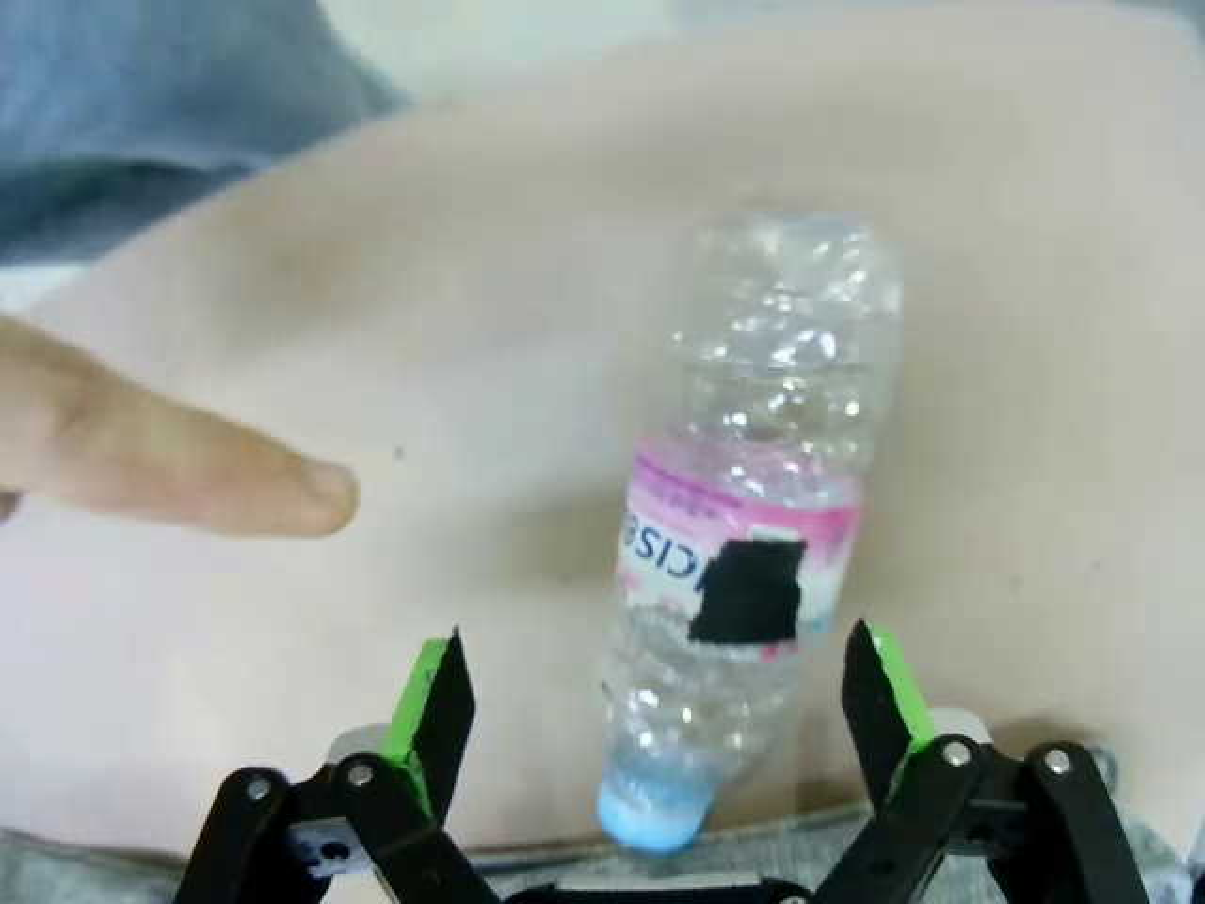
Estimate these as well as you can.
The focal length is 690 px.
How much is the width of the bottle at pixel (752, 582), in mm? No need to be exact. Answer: 51 mm
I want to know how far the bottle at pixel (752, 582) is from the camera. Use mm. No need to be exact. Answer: 136 mm
